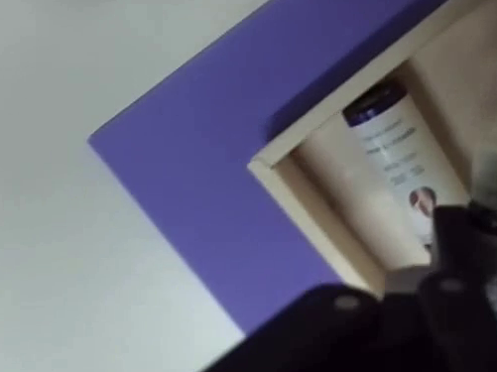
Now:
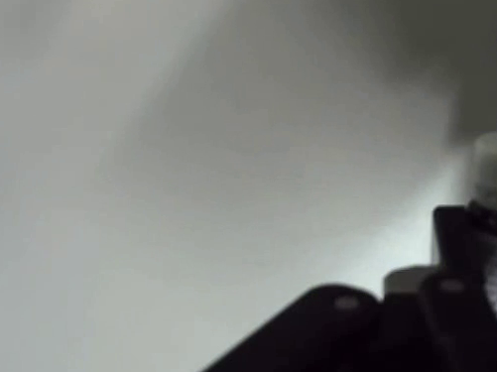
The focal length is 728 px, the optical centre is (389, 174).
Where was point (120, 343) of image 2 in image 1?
out of view
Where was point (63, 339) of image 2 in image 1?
out of view
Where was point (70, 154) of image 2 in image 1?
out of view
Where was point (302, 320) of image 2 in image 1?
on the gripper
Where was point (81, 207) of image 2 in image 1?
out of view
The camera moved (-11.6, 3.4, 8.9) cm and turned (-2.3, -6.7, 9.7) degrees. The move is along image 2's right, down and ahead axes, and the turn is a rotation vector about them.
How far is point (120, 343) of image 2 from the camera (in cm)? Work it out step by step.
Same point in image 1: out of view, so can't triangulate
Depth by eye ≈ 24.3 cm
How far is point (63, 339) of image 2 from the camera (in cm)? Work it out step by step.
Same point in image 1: out of view, so can't triangulate
Depth by eye ≈ 24.4 cm
